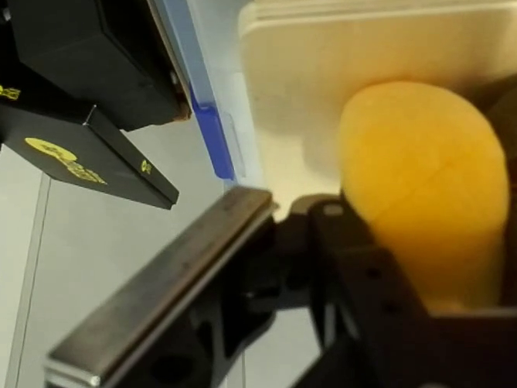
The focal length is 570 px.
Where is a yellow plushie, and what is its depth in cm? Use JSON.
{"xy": [425, 182], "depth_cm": 12.5}
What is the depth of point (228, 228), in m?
0.12
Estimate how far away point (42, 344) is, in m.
1.20
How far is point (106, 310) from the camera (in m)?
0.09
